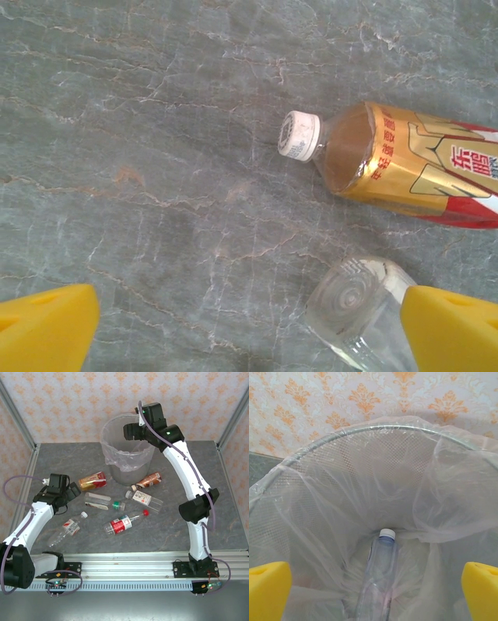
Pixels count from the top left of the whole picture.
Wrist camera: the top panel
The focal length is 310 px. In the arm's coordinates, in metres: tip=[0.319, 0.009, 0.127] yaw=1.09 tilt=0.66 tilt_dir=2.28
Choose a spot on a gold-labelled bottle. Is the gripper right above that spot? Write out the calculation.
Gold-labelled bottle: at (404, 159)
Going straight down, the gripper lands at: (203, 264)
Offset right in the picture: about 0.110 m
Offset up in the picture: about 0.062 m
Picture right, in the arm's axes = (cos(yaw), sin(yaw)) = (cos(1.09), sin(1.09)) = (0.462, 0.887)
Picture up, in the arm's axes = (-sin(yaw), cos(yaw)) = (-0.887, 0.462)
Move = offset right * picture right + offset up * picture up = 0.110 * (0.462, 0.887) + 0.062 * (-0.887, 0.462) = (-0.004, 0.126) m
Goal = tip + move = (0.319, 0.009) + (-0.004, 0.126) = (0.315, 0.135) m
Distance to move = sqrt((-0.004)^2 + 0.126^2) = 0.126 m
Lined up (within 0.02 m)? 0.126 >= 0.02, so no
